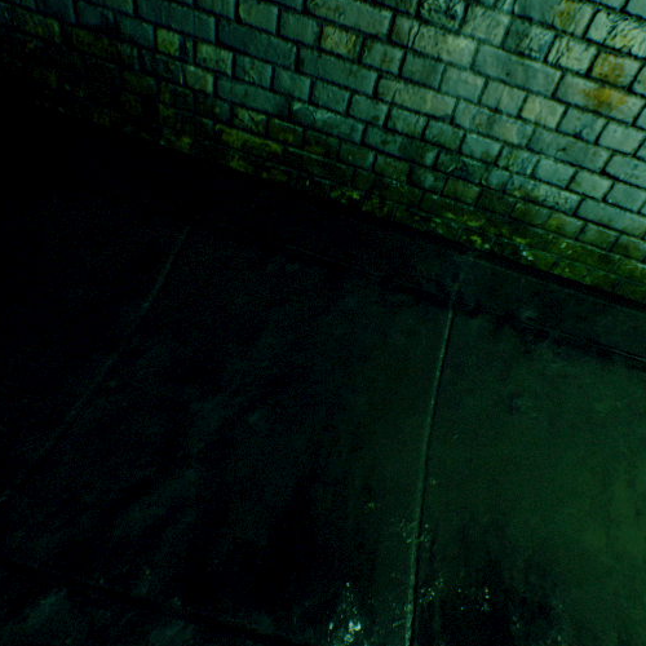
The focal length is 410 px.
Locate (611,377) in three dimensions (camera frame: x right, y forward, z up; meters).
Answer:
(1.34, 1.80, -0.25)

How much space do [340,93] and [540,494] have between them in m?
1.76

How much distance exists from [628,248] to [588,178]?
0.39 m

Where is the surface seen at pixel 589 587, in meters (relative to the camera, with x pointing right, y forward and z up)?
(0.95, 1.38, -0.93)

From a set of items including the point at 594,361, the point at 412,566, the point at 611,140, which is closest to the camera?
the point at 412,566

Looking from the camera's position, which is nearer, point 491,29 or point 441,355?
point 491,29

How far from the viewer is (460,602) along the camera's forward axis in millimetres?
1287

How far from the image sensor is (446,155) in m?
1.65

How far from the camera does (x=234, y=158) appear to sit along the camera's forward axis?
1883mm

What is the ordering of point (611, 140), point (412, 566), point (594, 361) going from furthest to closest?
point (594, 361) → point (611, 140) → point (412, 566)

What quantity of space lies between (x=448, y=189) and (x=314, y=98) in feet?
2.15

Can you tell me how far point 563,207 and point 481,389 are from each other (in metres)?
0.84

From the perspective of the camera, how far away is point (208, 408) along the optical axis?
62.6 inches

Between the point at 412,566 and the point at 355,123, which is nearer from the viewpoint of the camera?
the point at 412,566

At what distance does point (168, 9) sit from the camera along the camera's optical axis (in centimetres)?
158

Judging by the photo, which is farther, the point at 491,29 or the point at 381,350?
the point at 381,350

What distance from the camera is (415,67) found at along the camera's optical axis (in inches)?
58.6

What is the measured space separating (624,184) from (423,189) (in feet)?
2.59

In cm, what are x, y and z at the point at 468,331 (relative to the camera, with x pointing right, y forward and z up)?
(67, 184, -4)

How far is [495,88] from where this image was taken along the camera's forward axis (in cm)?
146

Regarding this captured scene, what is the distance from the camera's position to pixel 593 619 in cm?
131

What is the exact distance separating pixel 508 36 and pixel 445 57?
21 centimetres

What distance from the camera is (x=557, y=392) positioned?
69.6 inches
